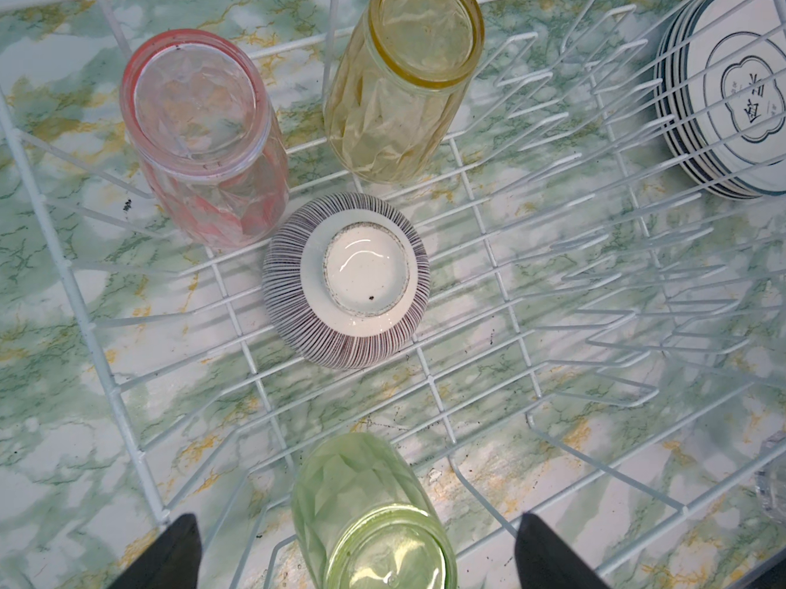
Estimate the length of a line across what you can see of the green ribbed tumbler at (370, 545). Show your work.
Physical size ≈ 6.6 cm
Edge pixels: (309, 573), (436, 516)
Size in the image = √((436 − 309)² + (573 − 516)²) = 139 px
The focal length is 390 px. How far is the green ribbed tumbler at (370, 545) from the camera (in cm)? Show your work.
Depth = focal length × physical size ÷ size in the image = 390 × 6.6 ÷ 139 = 18.5 cm
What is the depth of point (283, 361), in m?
0.285
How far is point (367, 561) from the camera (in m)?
0.178
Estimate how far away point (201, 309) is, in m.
0.260
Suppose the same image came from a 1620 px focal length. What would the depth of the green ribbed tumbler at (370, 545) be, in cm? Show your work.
Depth = focal length × physical size ÷ size in the image = 1620 × 6.6 ÷ 139 = 76.9 cm
